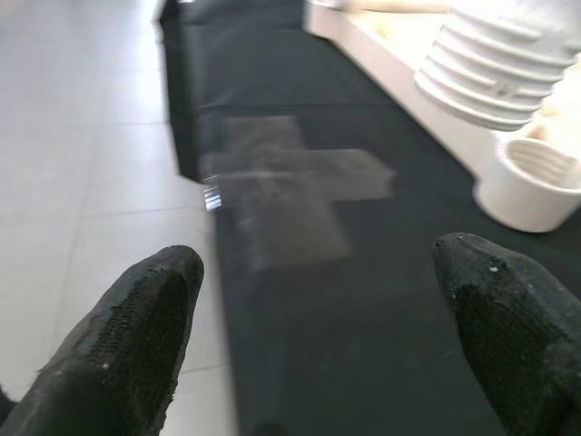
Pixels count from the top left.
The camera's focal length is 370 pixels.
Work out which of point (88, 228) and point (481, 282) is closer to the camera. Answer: point (481, 282)
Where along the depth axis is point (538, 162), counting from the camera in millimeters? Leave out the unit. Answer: 277
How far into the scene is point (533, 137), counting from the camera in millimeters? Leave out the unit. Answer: 313
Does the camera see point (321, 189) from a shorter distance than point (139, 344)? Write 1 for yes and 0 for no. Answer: 0
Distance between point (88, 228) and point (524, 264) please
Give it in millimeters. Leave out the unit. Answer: 1173
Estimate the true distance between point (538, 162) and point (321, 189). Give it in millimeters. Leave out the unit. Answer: 163
